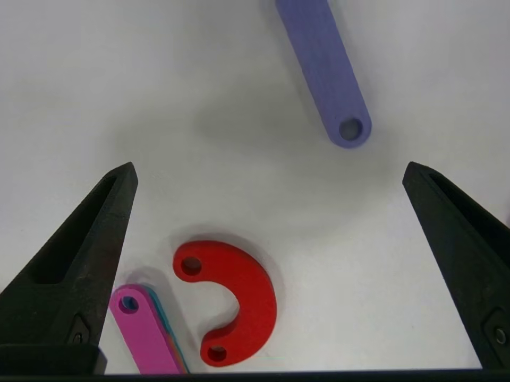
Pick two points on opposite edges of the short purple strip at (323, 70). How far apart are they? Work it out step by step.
Real span ~ 1.9 cm
Endpoints: (303, 78), (349, 61)
Span in the image = sqrt((349 - 303)**2 + (78 - 61)**2) = 49 px
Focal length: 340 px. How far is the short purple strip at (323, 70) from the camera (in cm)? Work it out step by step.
Depth = focal length * real span / span in the image = 340 * 1.9 / 49 = 13.2 cm
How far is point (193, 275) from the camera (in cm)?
16.3
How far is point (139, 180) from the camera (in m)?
0.159
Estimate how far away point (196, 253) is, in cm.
16.1
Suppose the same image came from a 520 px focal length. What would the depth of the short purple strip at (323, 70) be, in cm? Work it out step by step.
Depth = focal length * real span / span in the image = 520 * 1.9 / 49 = 20.2 cm
